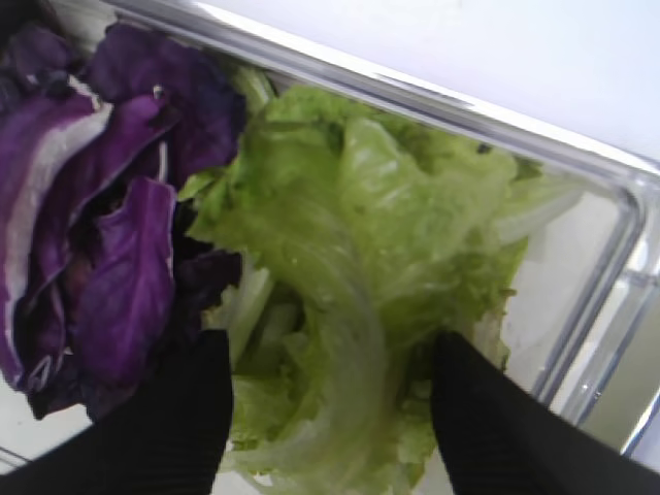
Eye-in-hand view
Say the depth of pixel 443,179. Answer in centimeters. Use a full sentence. Pixel 443,179 has a depth from the camera of 10.3 centimeters.
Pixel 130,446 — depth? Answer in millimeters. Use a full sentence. In camera coordinates, pixel 130,446 has a depth of 72 millimeters.
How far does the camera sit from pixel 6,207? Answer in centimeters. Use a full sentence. From the viewpoint of this photo, pixel 6,207 is 13.7 centimeters away.
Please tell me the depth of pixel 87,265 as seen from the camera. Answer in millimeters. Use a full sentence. Along the camera's viewing axis, pixel 87,265 is 156 millimeters out.
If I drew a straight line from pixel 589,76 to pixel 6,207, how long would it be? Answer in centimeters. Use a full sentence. The real-world distance between pixel 589,76 and pixel 6,207 is approximately 16.7 centimeters.
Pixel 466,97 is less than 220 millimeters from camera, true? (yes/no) Yes.
